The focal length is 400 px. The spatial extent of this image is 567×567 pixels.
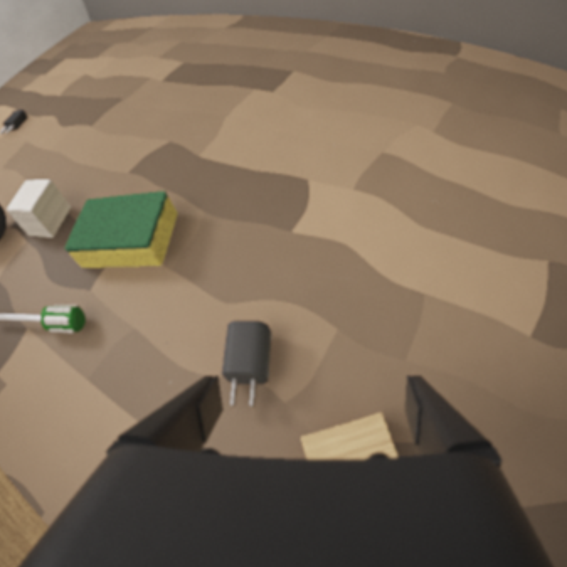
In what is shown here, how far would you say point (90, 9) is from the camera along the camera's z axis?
79.9 cm

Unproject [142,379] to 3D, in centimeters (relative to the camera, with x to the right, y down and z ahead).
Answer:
(-10.6, 7.2, 28.2)

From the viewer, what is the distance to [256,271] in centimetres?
31.3

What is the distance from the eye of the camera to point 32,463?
0.848ft

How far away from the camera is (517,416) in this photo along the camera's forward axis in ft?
0.714

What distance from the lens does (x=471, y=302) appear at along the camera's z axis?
26.5 cm

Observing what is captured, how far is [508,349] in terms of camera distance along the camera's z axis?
0.793 feet

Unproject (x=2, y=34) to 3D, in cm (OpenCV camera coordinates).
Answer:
(-69.1, -55.1, 65.6)

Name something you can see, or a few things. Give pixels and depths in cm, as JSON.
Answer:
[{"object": "screwdriver", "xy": [52, 318], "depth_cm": 29.9}, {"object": "block", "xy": [350, 439], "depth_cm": 22.0}, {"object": "sponge", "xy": [123, 231], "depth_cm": 32.0}, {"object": "charger", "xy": [246, 355], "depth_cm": 25.1}]

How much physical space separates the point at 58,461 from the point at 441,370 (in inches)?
11.41

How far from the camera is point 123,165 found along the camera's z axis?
1.383 feet

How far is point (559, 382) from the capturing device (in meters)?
0.220
